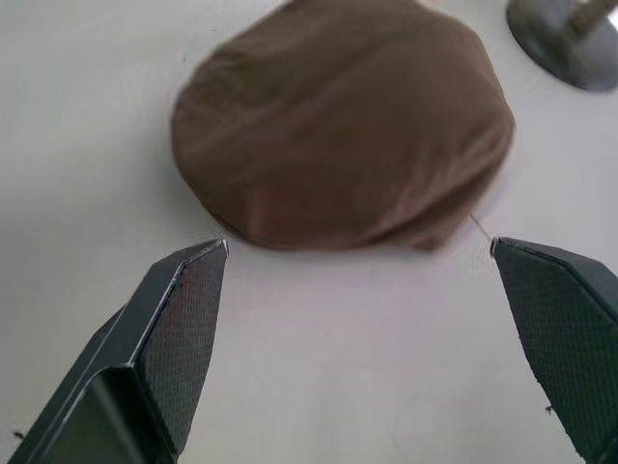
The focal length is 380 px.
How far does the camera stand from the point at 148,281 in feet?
0.24

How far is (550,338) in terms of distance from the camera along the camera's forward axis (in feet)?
0.26

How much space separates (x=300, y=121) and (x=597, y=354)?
17.5 cm

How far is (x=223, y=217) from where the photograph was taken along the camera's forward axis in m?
0.22

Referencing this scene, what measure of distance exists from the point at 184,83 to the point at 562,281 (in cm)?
28.6

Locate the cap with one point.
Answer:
[348, 125]

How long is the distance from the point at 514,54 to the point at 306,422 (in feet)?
1.29

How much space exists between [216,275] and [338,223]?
4.81 inches

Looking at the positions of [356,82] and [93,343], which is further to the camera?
[356,82]

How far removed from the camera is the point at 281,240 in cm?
21.5

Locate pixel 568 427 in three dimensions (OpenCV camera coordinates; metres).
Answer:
(0.051, 0.038, 0.072)

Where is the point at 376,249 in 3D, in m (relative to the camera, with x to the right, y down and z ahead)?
(0.047, 0.012, 0.249)

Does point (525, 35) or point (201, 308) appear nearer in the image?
point (201, 308)

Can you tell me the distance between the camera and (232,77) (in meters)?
0.23

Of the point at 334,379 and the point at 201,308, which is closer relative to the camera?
the point at 201,308

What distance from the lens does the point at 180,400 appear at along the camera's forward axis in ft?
0.23

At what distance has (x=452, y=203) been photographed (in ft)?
0.76

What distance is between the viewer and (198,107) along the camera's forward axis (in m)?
0.24
